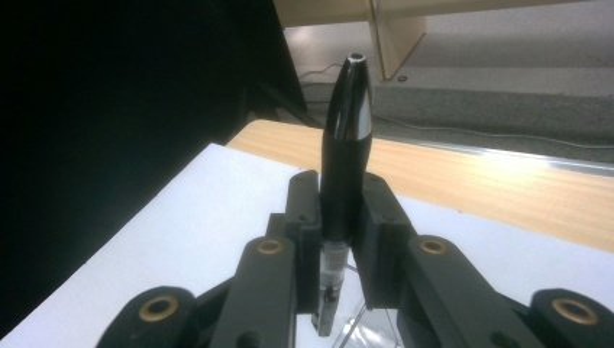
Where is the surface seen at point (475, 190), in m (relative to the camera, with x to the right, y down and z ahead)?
(0.181, 0.018, 0.335)

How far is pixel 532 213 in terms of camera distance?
0.298 meters

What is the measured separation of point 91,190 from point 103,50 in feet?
1.377

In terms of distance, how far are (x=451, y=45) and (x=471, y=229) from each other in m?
1.881

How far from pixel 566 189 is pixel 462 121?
1.304 m

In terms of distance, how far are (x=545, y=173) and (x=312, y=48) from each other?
2.286 metres

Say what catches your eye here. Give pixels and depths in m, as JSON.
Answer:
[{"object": "organizer", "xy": [372, 322], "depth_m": 0.254}, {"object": "pen", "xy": [346, 152], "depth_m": 0.078}]

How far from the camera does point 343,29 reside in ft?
8.102

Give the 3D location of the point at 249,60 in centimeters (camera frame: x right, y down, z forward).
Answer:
(-22.7, -45.6, 126.0)

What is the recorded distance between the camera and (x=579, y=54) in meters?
1.446

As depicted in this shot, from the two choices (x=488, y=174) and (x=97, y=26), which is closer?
(x=488, y=174)

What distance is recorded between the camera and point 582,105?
122.9 centimetres

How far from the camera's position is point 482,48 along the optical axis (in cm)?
171.2

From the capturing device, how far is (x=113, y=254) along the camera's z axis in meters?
0.409

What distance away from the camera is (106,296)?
0.362 meters

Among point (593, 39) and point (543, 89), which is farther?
point (593, 39)

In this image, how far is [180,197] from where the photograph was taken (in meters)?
0.451

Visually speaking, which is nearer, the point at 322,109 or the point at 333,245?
the point at 333,245
